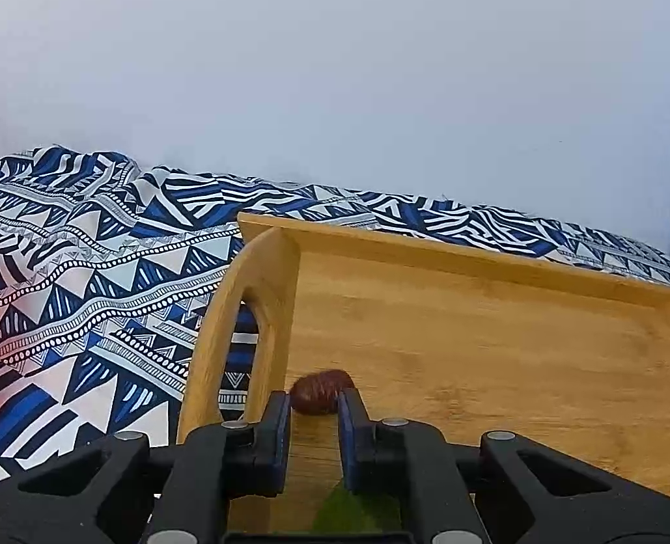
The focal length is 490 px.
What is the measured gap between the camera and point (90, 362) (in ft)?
0.723

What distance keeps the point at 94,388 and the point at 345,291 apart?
0.492 feet

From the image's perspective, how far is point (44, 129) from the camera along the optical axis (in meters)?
0.425

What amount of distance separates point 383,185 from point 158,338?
1.055ft

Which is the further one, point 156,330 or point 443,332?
point 443,332

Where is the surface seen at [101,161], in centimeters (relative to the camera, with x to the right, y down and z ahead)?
(-22.5, -10.9, 42.4)

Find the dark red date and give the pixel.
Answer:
[318,391]

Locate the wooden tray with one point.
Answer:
[483,330]

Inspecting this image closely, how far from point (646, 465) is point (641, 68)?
44.7 cm

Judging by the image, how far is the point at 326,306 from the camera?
27.1cm

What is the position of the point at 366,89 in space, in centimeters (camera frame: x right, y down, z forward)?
(3.1, -17.5, 44.4)

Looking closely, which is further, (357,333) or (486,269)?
(486,269)

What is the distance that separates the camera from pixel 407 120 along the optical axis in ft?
1.523

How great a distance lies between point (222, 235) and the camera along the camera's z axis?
0.339m

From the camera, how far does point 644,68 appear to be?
1.435 ft

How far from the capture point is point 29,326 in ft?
0.767

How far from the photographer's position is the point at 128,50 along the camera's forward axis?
394mm

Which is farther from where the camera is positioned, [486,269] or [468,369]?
[486,269]

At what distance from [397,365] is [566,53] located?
394 mm
